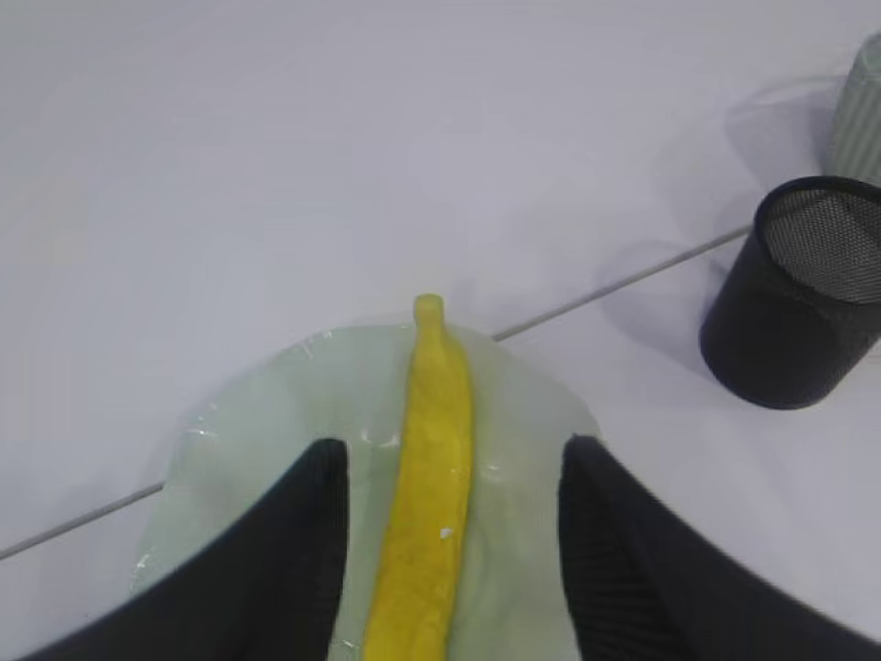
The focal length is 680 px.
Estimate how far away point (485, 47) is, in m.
0.59
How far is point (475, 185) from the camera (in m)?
0.49
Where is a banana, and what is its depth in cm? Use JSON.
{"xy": [434, 482], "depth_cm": 32.0}
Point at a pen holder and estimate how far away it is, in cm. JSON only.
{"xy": [805, 295], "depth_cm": 30.8}
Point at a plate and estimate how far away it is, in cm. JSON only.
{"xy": [263, 470], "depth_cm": 35.0}
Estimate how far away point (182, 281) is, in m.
0.45
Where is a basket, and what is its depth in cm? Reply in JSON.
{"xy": [861, 112], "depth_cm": 41.0}
